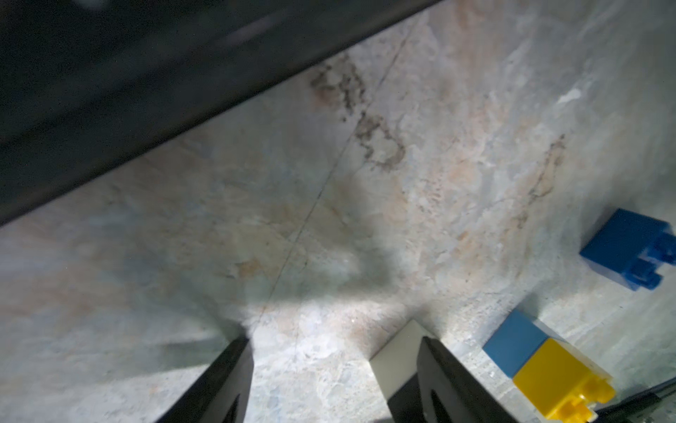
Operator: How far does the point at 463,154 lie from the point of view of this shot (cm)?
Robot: Roughly 9.1 centimetres.
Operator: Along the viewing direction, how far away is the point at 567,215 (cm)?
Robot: Around 12.3 centimetres.
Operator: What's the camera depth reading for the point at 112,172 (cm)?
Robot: I'd say 6.2 centimetres.
